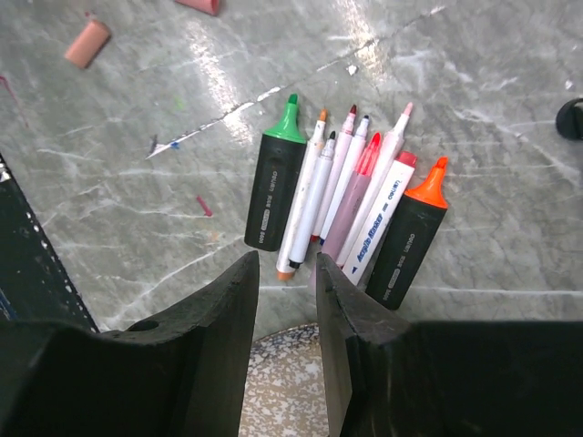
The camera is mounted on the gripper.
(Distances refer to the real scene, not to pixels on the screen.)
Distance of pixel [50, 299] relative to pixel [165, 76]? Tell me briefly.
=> Around 19.9 centimetres.
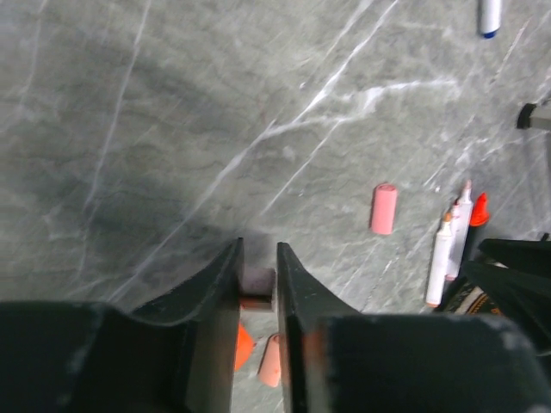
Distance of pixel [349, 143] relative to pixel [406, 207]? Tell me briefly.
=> Around 9.0 centimetres.
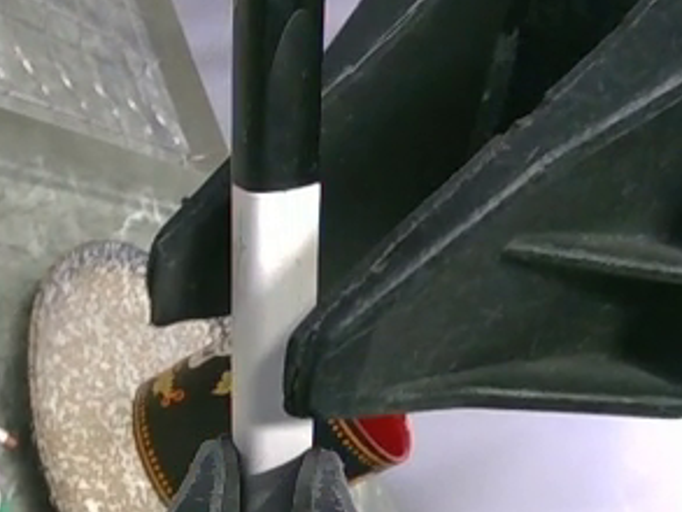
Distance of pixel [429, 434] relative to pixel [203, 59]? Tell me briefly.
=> Around 41.4 centimetres.
